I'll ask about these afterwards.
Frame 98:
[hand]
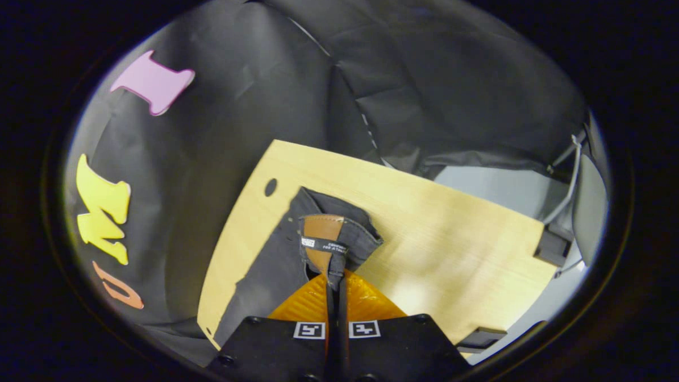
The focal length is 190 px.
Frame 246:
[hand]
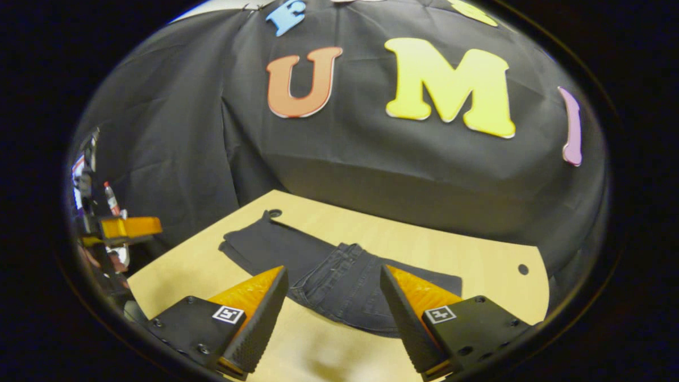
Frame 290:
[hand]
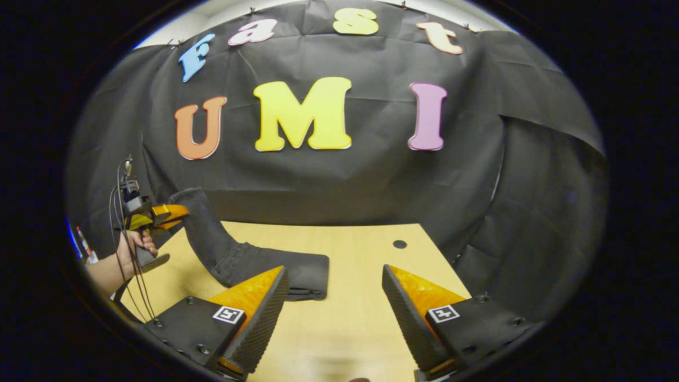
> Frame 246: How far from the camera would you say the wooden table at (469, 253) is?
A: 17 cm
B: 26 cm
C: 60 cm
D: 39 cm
D
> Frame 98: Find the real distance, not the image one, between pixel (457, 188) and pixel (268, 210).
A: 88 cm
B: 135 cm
A
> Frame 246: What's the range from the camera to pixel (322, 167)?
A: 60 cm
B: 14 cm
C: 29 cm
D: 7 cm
A
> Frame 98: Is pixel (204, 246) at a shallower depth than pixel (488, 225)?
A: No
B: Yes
A
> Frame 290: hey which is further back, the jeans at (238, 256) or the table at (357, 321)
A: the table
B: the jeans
B
